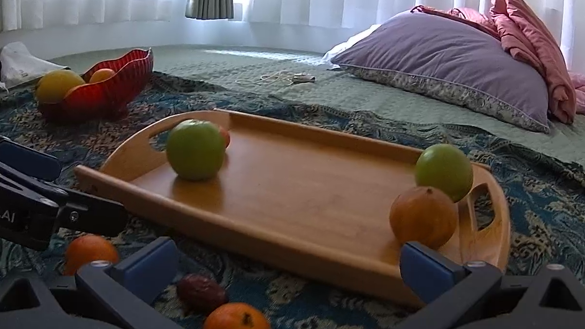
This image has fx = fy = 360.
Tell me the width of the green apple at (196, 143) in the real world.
5.5 centimetres
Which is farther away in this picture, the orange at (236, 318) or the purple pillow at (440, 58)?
the purple pillow
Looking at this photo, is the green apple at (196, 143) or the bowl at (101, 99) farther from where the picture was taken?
the bowl
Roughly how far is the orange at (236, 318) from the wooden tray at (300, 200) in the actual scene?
16.3 centimetres
